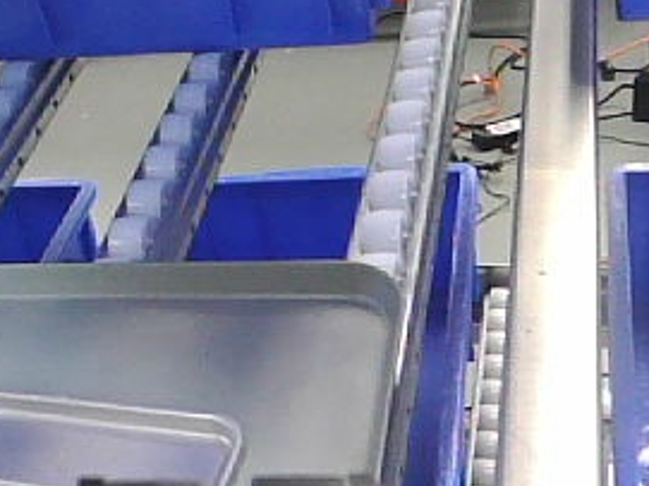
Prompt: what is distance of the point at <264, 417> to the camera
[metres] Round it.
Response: 0.50 metres

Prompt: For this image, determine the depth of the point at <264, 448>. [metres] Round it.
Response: 0.49 metres

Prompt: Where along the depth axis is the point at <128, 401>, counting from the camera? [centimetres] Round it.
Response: 53 centimetres

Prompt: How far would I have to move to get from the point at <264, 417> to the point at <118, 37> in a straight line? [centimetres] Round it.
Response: 40 centimetres

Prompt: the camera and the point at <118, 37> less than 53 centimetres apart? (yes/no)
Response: no

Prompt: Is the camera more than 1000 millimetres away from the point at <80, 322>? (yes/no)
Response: no

